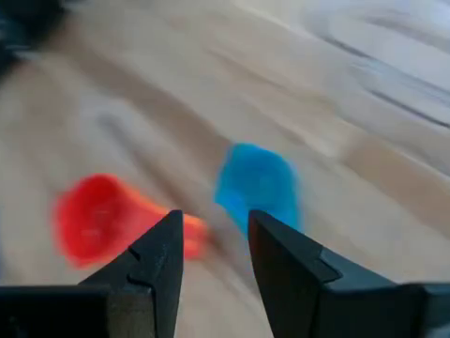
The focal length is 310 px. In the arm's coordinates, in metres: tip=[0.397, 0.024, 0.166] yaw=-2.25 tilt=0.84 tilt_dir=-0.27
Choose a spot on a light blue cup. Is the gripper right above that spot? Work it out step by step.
Light blue cup: at (256, 187)
Where the gripper would land: (286, 265)
Gap right in the picture ≈ -0.016 m
Gap up in the picture ≈ 0.066 m
Picture right, in the arm's axes = (cos(yaw), sin(yaw)) = (cos(-2.25), sin(-2.25)) = (-0.628, -0.778)
Picture up, in the arm's axes = (-sin(yaw), cos(yaw)) = (0.778, -0.628)
Move = gap right · picture right + gap up · picture up = -0.016 · (-0.628, -0.778) + 0.066 · (0.778, -0.628) = (0.061, -0.029) m
Goal = tip + move = (0.397, 0.024) + (0.061, -0.029) = (0.458, -0.005) m
Distance to move = √(0.061² + (-0.029)²) = 0.068 m
Lined up (within 0.02 m)? 0.068 ≥ 0.02, so no
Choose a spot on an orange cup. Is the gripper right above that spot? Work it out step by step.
Orange cup: at (106, 215)
Where the gripper would land: (286, 265)
Gap right in the picture ≈ -0.168 m
Gap up in the picture ≈ 0.052 m
Picture right, in the arm's axes = (cos(yaw), sin(yaw)) = (cos(-2.25), sin(-2.25)) = (-0.628, -0.778)
Picture up, in the arm's axes = (-sin(yaw), cos(yaw)) = (0.778, -0.628)
Move = gap right · picture right + gap up · picture up = -0.168 · (-0.628, -0.778) + 0.052 · (0.778, -0.628) = (0.146, 0.098) m
Goal = tip + move = (0.397, 0.024) + (0.146, 0.098) = (0.543, 0.122) m
Distance to move = √(0.146² + 0.098²) = 0.176 m
Lined up (within 0.02 m)? 0.176 ≥ 0.02, so no
